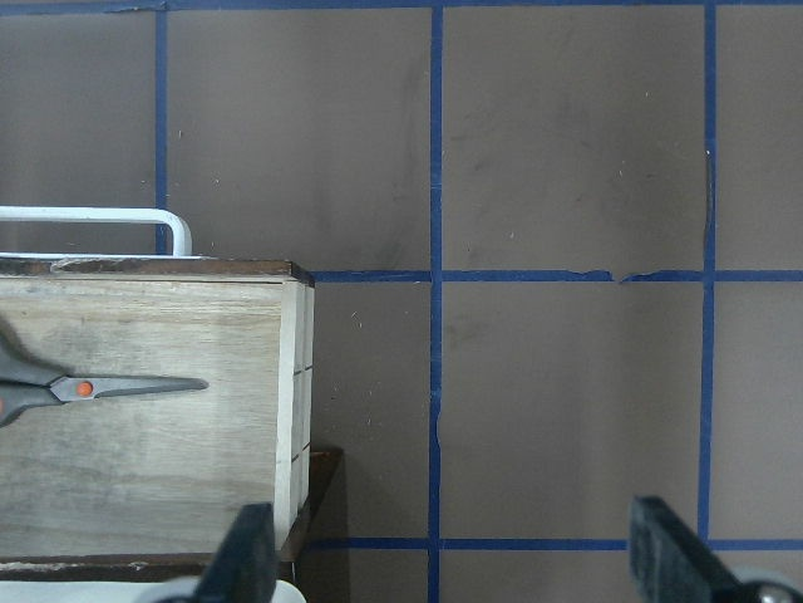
How big a vertical shift, in the tool frame, aims the gripper at the handle at (9,212)?
9.3 cm up
What's the remaining forward stroke to the handle at (9,212)?
22.0 cm
The handle at (9,212), left or right of the fingertips, and how much?
26.7 cm left
